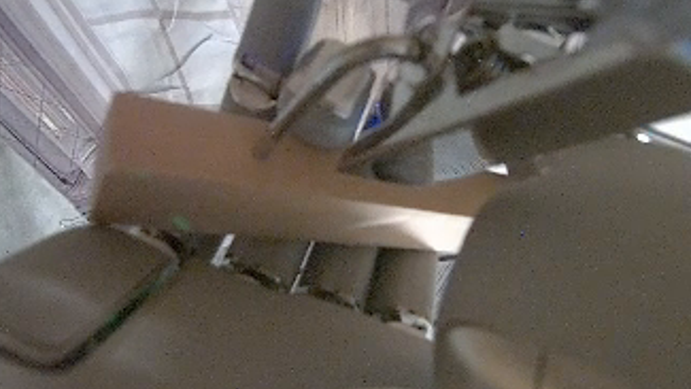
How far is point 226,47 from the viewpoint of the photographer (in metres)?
0.533

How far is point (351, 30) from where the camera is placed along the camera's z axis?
19.26 inches

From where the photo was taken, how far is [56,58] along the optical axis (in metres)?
0.564

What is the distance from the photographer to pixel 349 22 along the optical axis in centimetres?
48.4

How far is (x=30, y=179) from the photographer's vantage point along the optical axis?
86.6cm

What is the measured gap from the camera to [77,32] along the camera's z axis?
0.540 metres

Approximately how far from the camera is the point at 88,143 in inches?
26.98

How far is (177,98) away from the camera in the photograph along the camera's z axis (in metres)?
0.600
